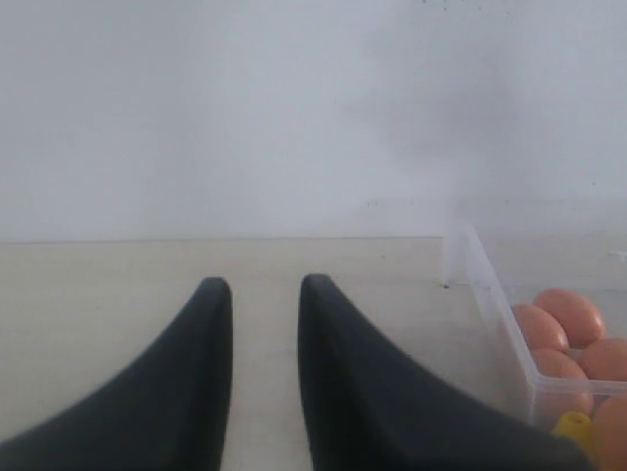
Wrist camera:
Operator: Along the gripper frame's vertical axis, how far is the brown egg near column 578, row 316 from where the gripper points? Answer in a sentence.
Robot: Go 0.18 meters down.
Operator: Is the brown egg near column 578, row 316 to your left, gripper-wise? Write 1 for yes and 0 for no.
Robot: 0
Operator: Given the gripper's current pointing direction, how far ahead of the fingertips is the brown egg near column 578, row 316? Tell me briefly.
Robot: Around 0.29 meters to go.
